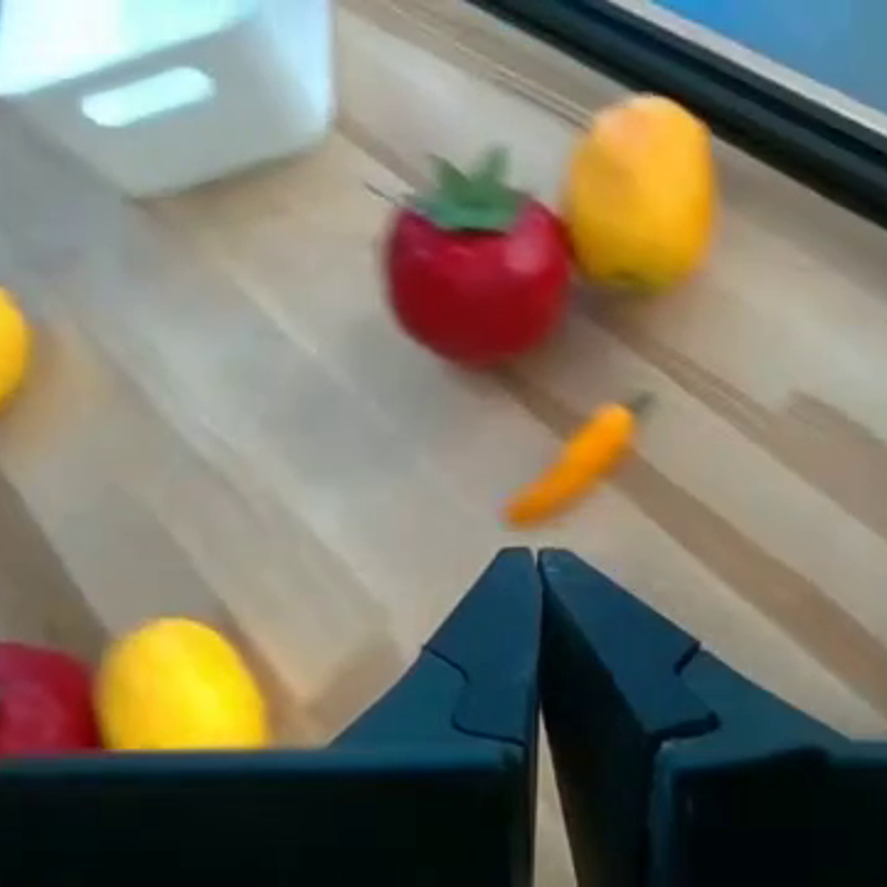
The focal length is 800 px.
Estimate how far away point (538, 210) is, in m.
0.274
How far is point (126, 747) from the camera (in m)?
0.249
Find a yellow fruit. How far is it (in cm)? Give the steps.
Location: (178, 700)
Opposite edges: (96, 686), (251, 682)
Apparent span = sqrt((251 - 96)**2 + (686 - 682)**2) = 155 px
Real span ~ 5.0 cm
Distance = focal length * real span / apparent span = 800 * 5.0 / 155 = 25.8 cm
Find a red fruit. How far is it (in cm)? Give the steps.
Location: (474, 247)
Opposite edges: (418, 198), (539, 341)
Apparent span = sqrt((539 - 418)**2 + (341 - 198)**2) = 187 px
Real span ~ 6.5 cm
Distance = focal length * real span / apparent span = 800 * 6.5 / 187 = 27.8 cm
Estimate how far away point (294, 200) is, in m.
0.380
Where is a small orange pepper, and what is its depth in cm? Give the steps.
Location: (595, 452)
Opposite edges: (522, 527), (647, 394)
Apparent span = sqrt((647 - 522)**2 + (527 - 394)**2) = 183 px
Real span ~ 6.7 cm
Distance = focal length * real span / apparent span = 800 * 6.7 / 183 = 29.3 cm
